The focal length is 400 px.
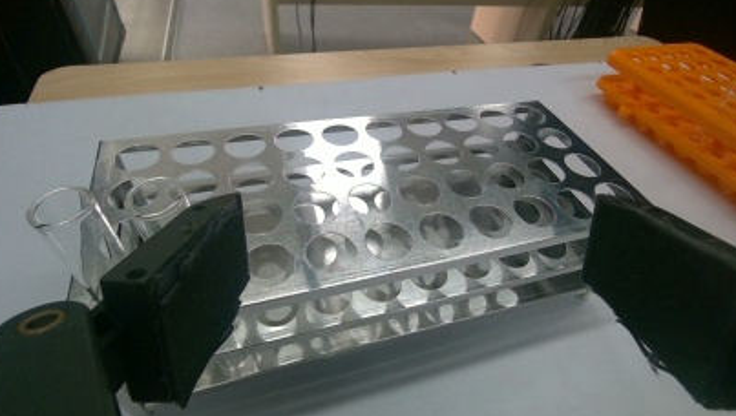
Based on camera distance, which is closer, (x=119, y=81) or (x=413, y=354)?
(x=413, y=354)

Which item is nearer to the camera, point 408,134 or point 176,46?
point 408,134

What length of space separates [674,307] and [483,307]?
0.445 ft

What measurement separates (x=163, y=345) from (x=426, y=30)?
2.302 metres

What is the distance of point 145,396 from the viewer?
6.6cm

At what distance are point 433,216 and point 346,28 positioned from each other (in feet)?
6.859

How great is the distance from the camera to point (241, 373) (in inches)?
6.84

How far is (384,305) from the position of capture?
0.169m

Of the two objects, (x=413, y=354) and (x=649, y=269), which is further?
(x=413, y=354)

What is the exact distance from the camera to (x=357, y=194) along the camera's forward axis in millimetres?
172

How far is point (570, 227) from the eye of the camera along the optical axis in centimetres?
17.2

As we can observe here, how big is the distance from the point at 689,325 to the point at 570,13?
6.166 ft

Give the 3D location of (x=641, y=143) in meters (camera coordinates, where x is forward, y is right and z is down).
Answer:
(0.354, 0.250, -0.059)

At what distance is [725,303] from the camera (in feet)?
0.208

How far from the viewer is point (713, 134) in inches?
12.18

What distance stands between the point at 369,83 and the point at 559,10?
1.573 metres

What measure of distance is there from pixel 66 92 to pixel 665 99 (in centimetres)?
53.9

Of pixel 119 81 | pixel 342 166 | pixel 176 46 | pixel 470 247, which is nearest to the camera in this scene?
pixel 470 247

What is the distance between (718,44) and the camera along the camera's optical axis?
3.409 ft

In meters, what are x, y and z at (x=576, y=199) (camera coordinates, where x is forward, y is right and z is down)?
(0.184, 0.098, -0.004)

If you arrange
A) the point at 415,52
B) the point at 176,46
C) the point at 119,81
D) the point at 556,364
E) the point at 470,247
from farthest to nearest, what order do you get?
the point at 176,46, the point at 415,52, the point at 119,81, the point at 556,364, the point at 470,247

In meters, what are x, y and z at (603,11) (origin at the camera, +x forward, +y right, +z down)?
(1.266, 0.767, -0.640)

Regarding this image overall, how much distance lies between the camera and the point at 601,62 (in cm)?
46.7
